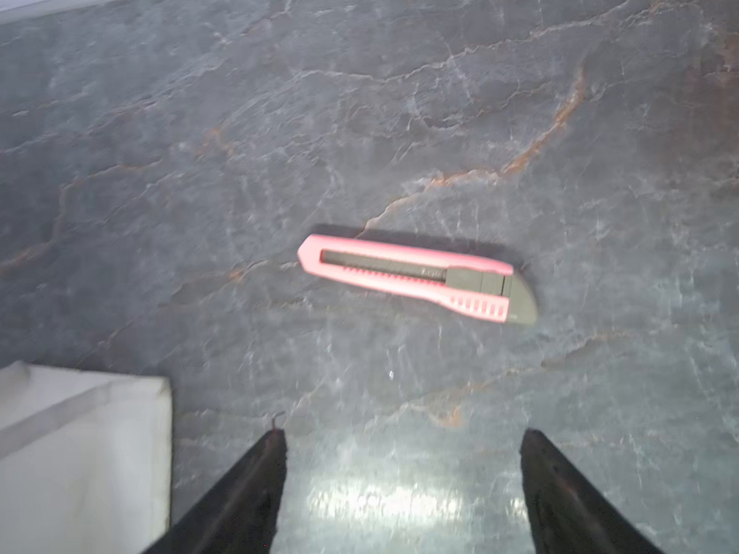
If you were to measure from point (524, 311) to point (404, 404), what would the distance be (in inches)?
3.84

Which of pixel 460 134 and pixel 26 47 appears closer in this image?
pixel 460 134

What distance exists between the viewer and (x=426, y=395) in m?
0.21

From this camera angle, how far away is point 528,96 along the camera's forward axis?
0.625 ft

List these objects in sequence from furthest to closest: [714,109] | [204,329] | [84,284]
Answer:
[84,284] > [204,329] > [714,109]

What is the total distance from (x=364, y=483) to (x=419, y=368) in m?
0.09

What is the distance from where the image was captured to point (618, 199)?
0.588ft

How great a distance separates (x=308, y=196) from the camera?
0.23m

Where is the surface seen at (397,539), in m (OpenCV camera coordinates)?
(0.020, 0.168, 0.219)

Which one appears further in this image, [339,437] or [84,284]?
[84,284]

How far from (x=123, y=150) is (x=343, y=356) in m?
0.23

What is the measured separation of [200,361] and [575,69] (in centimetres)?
31.9

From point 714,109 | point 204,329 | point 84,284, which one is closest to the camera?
point 714,109

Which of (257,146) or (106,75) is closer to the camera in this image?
(257,146)

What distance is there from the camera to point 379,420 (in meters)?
0.22

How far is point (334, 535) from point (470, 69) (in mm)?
312

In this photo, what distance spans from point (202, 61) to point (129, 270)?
6.28 inches

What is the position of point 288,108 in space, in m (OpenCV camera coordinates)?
(-0.056, -0.112, 0.231)

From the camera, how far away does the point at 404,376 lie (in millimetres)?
215

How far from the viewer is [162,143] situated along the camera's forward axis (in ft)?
0.84

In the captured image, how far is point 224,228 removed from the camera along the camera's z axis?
0.25 metres

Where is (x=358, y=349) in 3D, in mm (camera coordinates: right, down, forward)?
(-6, 47, 223)

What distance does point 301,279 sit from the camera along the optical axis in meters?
0.23
